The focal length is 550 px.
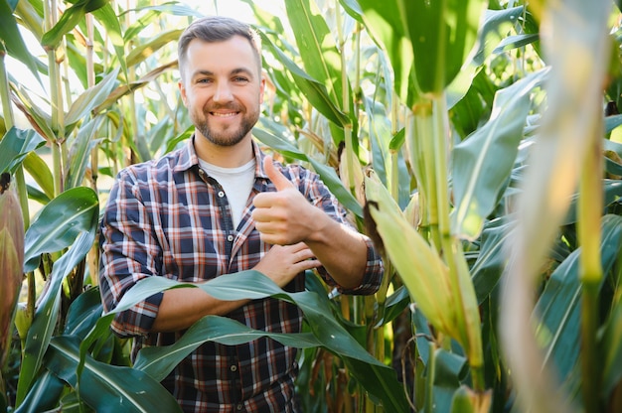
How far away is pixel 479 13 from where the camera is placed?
48 cm

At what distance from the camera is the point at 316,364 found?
155 cm

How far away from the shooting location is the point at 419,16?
461mm

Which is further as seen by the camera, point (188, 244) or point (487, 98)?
point (487, 98)

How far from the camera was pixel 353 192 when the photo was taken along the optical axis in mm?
1088

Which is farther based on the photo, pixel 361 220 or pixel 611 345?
pixel 361 220

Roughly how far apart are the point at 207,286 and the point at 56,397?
426mm

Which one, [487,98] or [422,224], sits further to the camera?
[487,98]

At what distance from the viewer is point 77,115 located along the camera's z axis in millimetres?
1126

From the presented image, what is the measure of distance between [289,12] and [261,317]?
62 cm

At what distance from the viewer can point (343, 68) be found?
1077 mm

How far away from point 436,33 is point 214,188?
2.59 feet

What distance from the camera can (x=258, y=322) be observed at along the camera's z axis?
114 cm

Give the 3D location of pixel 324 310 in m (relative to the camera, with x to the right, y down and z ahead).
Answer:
(0.02, 0.17, 0.89)

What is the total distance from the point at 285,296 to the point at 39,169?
0.72 metres

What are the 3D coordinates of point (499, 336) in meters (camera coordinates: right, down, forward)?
(0.26, 0.18, 0.75)

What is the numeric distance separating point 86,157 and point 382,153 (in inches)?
25.0

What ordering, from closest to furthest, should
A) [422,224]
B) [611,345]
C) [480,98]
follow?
[611,345], [422,224], [480,98]

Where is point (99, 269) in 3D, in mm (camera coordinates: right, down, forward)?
(-422, 126, 1094)

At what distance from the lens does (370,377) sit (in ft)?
2.87

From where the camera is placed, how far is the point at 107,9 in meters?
1.19

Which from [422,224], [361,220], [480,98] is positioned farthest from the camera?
[480,98]

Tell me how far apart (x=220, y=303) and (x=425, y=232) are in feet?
1.31
